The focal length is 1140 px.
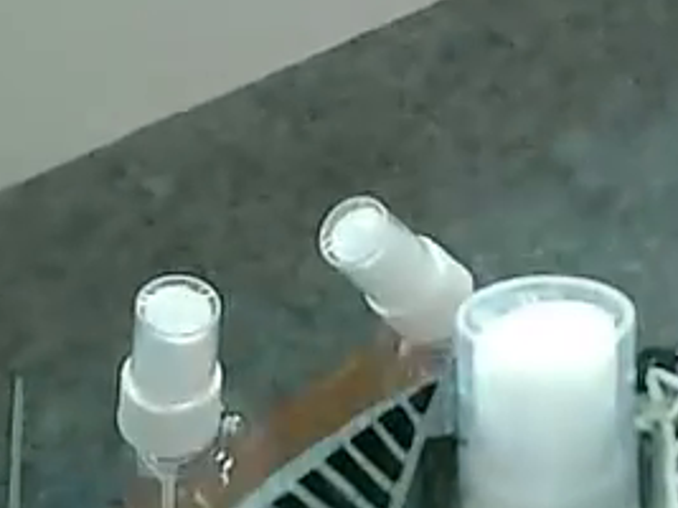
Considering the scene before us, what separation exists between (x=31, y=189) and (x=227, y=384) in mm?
132

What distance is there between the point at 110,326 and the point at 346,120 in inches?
4.92

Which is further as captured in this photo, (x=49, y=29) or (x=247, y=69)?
(x=247, y=69)

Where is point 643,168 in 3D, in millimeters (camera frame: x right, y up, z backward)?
(118, 33, -434)

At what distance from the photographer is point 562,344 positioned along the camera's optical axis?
127 millimetres

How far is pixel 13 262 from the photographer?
0.46 metres

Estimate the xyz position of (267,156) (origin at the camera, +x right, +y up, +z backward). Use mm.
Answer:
(-28, 40, -471)

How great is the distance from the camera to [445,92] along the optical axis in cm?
47.7

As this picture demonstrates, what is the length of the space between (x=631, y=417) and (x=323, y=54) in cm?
39.0

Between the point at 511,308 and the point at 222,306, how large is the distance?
0.988 feet

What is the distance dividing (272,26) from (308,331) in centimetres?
14.0

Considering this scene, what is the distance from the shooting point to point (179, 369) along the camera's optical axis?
0.824ft

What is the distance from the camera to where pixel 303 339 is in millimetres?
415

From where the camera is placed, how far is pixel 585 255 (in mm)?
415

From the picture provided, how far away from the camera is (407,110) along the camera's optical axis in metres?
0.47

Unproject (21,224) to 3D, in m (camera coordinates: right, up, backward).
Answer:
(-0.122, 0.012, -0.471)

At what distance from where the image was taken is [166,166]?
47.7 cm

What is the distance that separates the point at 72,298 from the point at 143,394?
0.632ft

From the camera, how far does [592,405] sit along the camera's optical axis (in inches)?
4.95
